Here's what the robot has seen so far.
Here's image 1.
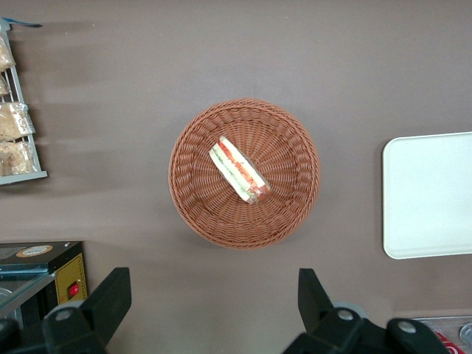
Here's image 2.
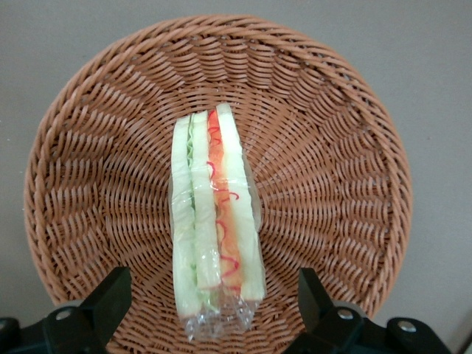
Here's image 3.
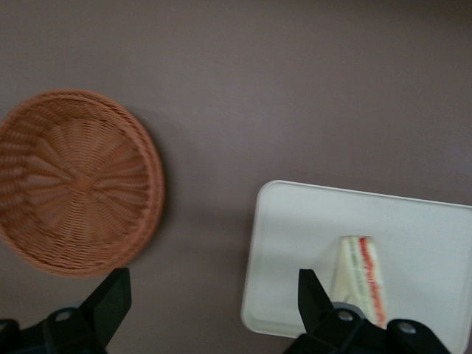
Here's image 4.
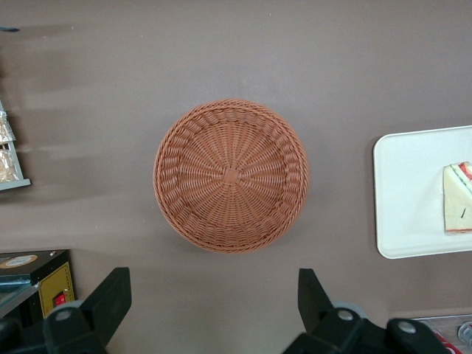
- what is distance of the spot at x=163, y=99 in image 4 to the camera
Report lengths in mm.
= 572
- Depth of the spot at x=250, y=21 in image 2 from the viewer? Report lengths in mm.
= 196
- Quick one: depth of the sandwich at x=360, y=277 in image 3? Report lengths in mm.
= 435
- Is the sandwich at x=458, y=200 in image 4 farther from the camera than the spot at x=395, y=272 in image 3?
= yes
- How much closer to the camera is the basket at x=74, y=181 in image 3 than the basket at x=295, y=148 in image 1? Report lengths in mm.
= 93
